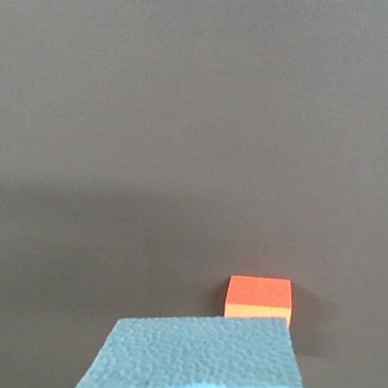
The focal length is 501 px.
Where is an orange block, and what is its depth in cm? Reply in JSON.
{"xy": [260, 299], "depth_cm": 46.7}
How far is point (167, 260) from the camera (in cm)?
50.9
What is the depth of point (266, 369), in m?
0.141
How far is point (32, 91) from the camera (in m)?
0.460
